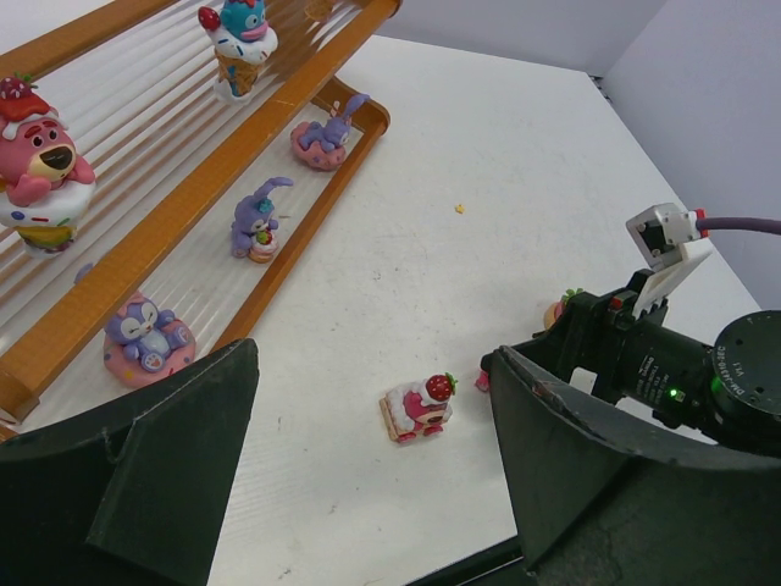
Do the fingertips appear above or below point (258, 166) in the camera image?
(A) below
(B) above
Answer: A
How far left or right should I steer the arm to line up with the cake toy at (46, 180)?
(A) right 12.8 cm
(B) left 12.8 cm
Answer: B
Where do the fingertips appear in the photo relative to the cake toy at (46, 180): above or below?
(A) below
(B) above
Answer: A
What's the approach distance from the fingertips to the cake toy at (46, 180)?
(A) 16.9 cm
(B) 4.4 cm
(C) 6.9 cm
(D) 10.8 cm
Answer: C
